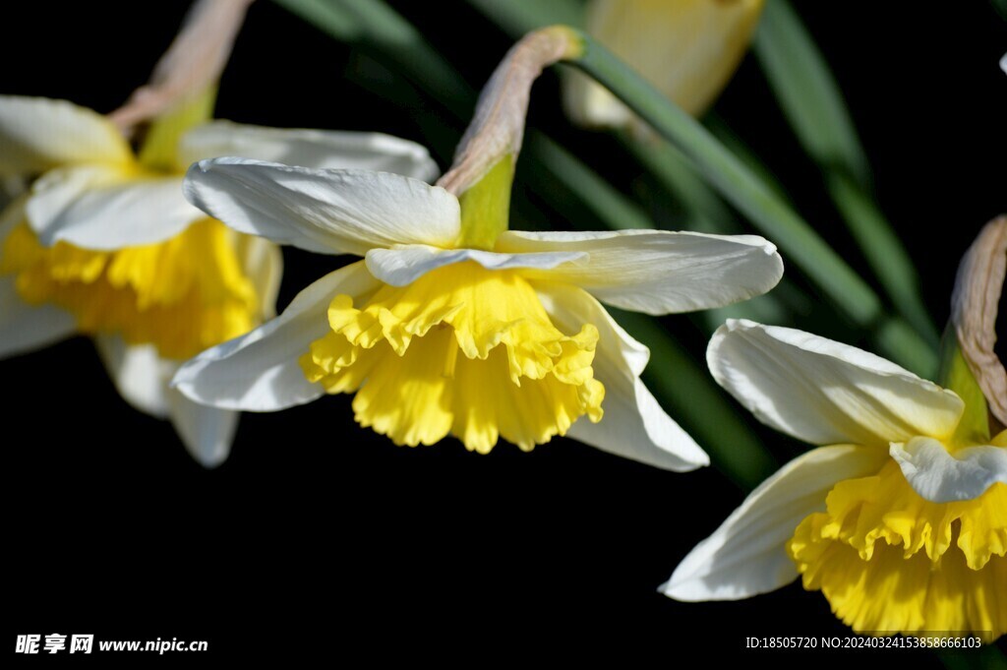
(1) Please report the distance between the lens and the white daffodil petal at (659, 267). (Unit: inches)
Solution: The depth is 8.5 in.
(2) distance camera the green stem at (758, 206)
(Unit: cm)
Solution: 23.2 cm.
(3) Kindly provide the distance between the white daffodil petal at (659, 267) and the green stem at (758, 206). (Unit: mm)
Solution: About 27 mm, straight-line.
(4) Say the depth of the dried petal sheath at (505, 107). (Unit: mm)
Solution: It's about 216 mm away.
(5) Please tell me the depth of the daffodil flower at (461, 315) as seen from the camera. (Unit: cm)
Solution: The daffodil flower at (461, 315) sits about 21.7 cm away.
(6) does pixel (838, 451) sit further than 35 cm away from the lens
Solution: no
